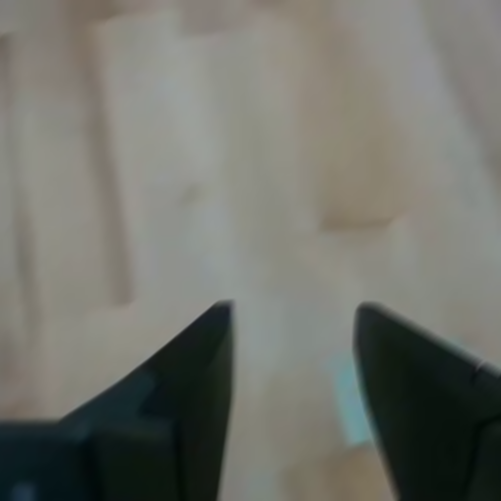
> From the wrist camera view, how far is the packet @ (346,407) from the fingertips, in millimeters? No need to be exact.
108 mm.
